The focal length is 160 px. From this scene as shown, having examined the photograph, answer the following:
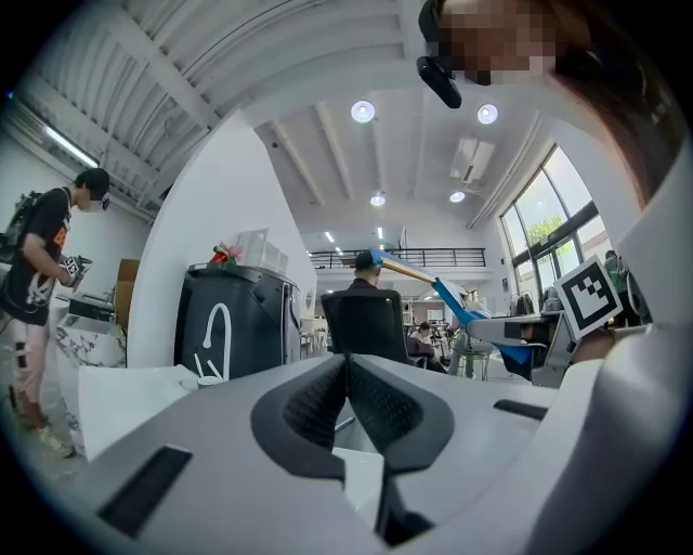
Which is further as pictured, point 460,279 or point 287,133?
point 460,279

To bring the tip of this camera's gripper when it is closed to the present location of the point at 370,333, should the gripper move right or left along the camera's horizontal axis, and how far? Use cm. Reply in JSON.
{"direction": "right", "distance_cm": 12.0}

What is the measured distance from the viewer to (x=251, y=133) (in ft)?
6.78

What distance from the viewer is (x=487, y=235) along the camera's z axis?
595.1 cm

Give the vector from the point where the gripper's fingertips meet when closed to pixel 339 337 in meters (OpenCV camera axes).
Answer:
(-0.049, 0.324, 0.851)

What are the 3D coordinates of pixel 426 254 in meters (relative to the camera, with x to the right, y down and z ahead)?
(3.706, -0.996, 7.145)

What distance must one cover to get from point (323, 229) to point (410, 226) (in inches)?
178.05

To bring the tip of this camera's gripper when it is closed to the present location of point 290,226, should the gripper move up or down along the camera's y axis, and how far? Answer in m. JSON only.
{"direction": "up", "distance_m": 1.217}

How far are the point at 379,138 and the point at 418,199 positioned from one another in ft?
11.49

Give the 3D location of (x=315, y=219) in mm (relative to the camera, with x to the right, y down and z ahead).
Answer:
(-1594, -2935, 8243)

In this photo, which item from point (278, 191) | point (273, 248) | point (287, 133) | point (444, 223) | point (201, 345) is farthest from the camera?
point (444, 223)

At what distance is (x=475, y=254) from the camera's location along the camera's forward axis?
648.1 cm

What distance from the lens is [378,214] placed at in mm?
7700

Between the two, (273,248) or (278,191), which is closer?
(273,248)

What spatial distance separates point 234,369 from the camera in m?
0.65

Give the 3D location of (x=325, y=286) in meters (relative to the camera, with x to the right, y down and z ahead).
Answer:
(-0.961, 0.513, 7.515)

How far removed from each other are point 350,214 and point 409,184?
10.232 feet

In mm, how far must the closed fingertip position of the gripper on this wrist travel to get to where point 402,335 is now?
712

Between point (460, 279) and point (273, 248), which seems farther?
point (460, 279)

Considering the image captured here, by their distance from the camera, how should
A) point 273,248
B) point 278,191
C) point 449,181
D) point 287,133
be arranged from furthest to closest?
1. point 449,181
2. point 287,133
3. point 278,191
4. point 273,248

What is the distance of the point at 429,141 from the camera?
429.2cm

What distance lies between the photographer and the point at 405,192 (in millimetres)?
6804

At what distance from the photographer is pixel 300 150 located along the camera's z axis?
5059mm

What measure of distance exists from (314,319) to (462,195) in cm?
701.7

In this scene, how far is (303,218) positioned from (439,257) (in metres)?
7.00

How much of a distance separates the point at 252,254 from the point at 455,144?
6.76 meters

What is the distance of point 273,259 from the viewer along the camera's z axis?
271.0 cm
